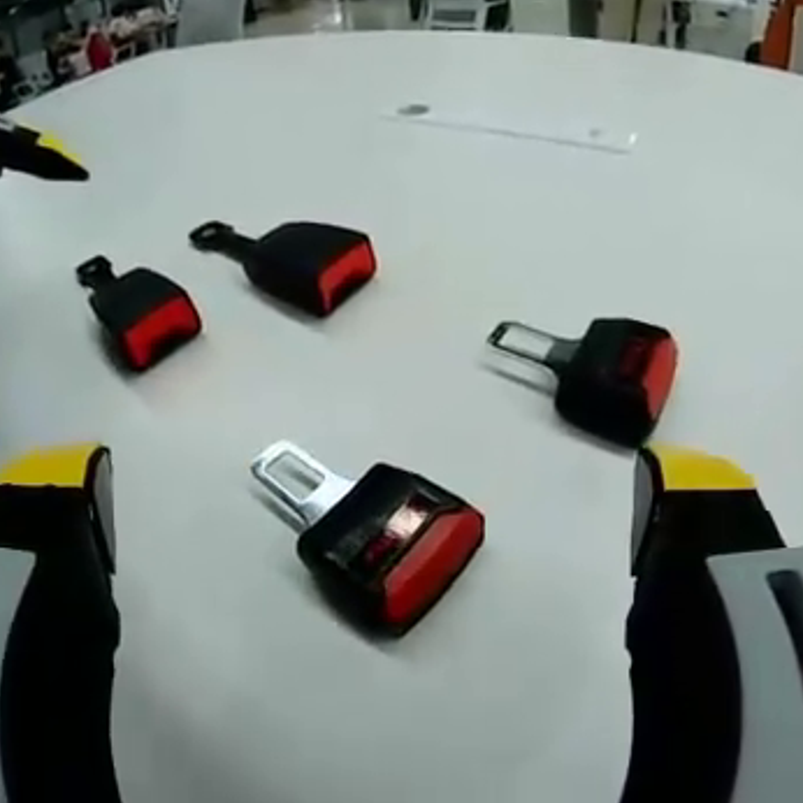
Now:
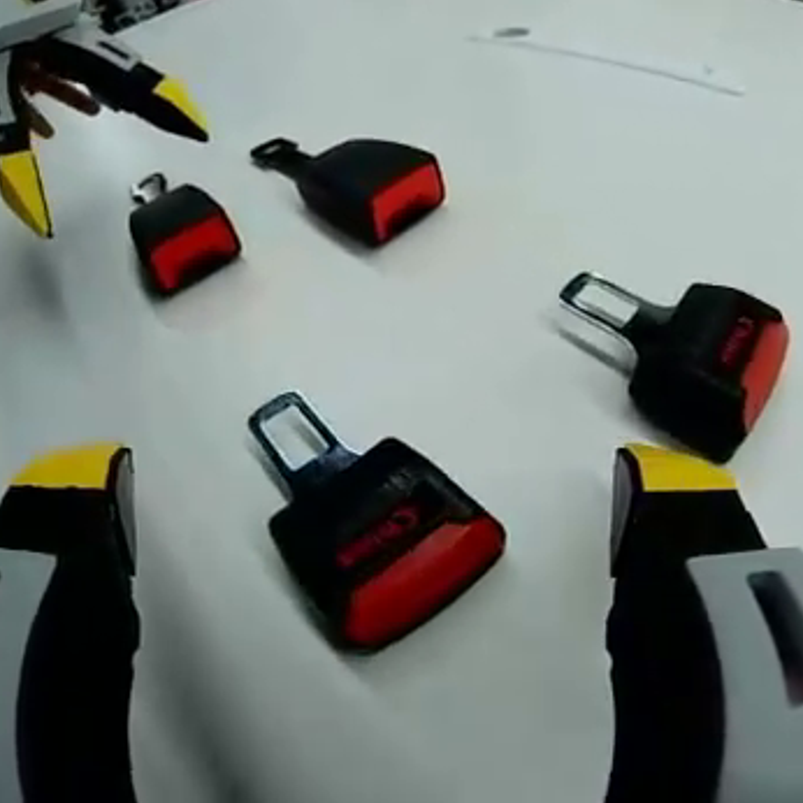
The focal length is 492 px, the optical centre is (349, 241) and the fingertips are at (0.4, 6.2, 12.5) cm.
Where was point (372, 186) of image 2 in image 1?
[318, 264]
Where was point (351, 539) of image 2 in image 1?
[369, 540]
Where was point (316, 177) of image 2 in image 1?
[262, 258]
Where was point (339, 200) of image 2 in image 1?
[288, 277]
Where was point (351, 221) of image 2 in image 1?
[300, 295]
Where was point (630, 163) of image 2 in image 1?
[532, 225]
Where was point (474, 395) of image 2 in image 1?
[431, 427]
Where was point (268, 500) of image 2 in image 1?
[281, 533]
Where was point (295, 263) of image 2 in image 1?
[253, 335]
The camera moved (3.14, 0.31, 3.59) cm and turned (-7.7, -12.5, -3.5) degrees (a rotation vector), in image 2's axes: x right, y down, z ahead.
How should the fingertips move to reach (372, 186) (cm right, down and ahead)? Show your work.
Match in image 1: (318, 264)
Lens distortion: small
With the camera's turn undone = (318, 264) rotated by (7.7, 12.5, 3.5) degrees = (427, 199)
Parallax in x = 427 − 372 = 55 px
Pixels from centre = 427 − 349 = 78 px
Depth = (focal length × move right − pixels from centre × move ahead) / parallax = (492 × 3.14 − 78 × 3.59) / 55 = (1544.88 − 280.02) / 55 = 1264.86 / 55 = 23.0 cm
Right of the camera = (x − centre x) × depth / focal length = (372 − 349) × 23.0 / 492 = 1.1 cm
Down from the camera = (y − centre y) × depth / focal length = (186 − 241) × 23.0 / 492 = -2.6 cm
Offset = (right, down, depth) − fingertips = (1.1, -2.6, 23.0) − (0.4, 6.2, 12.5) = (0.7, -8.8, 10.5) cm
Is that point where the fingertips would close? no
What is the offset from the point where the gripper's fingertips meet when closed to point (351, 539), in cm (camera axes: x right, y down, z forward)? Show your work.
Match in image 1: (369, 540)
Lens distortion: noticeable, but triangulation still works here
With the camera's turn undone = (369, 540) rotated by (7.7, 12.5, 3.5) degrees = (458, 466)
Parallax in x = 458 − 351 = 107 px
Pixels from centre = 458 − 349 = 109 px
Depth = (focal length × move right − pixels from centre × move ahead) / parallax = (492 × 3.14 − 109 × 3.59) / 107 = (1544.88 − 391.31) / 107 = 1153.57 / 107 = 10.8 cm
Right of the camera ≈ 0.0 cm
Down from the camera ≈ 7.6 cm
Offset = (right, down, depth) − fingertips = (0.0, 7.6, 10.8) − (0.4, 6.2, 12.5) = (-0.4, 1.4, -1.7) cm
Is that point where the fingertips would close? maybe
